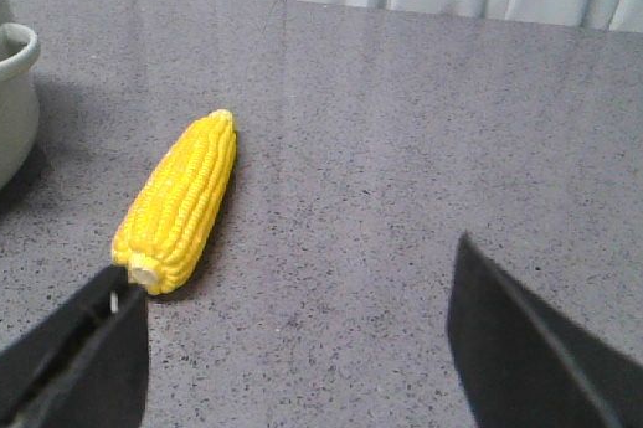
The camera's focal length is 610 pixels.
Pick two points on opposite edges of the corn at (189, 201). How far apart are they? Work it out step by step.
True span ~ 4.8 cm
Endpoints: (149, 180), (215, 216)
Apparent span = sqrt((215 - 149)**2 + (216 - 180)**2) = 75 px
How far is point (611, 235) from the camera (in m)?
0.434
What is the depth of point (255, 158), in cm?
48.7
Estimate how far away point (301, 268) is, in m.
0.393
